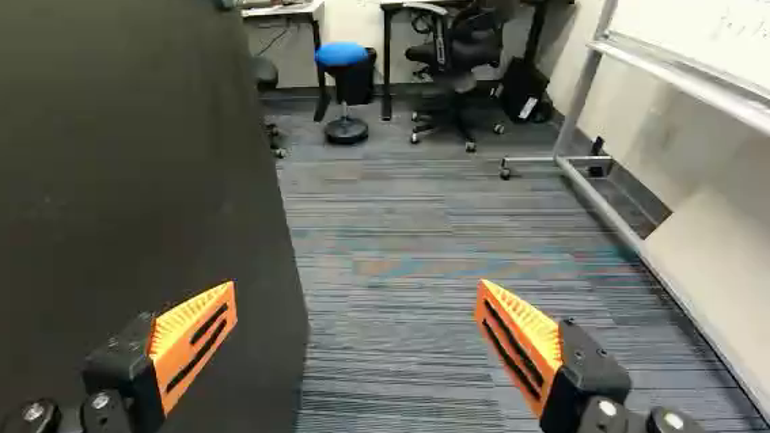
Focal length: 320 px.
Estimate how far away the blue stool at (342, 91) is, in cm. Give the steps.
Real size ≈ 61.4 cm
Endpoints: (342, 42), (342, 144)
Size in pixels = 144 - 42 = 102 px
Distance from the camera = focal length * real size / size in pixels = 320 * 61.4 / 102 = 192.6 cm
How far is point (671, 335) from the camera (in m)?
1.008
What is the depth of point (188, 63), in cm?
39.5
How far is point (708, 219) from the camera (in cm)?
102.8
